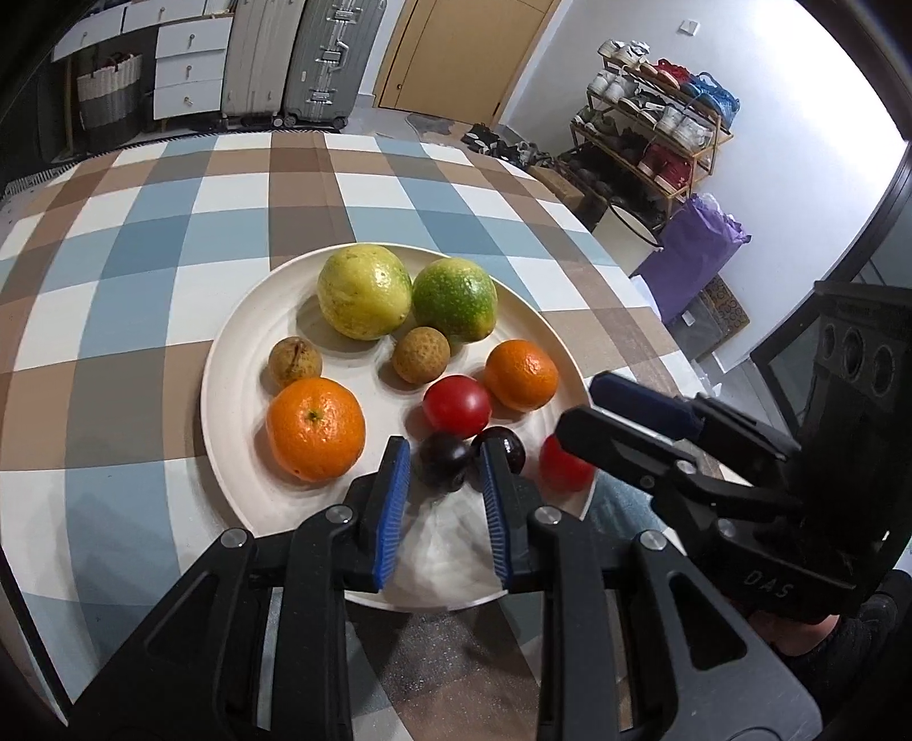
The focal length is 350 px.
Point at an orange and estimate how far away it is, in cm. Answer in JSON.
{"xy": [314, 423], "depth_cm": 13.7}
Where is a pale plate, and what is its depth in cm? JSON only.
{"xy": [444, 569], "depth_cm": 14.7}
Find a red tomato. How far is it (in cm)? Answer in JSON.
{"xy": [457, 404], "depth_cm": 18.1}
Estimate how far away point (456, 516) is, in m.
0.173
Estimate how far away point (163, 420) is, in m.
0.142
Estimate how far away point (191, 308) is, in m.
0.186
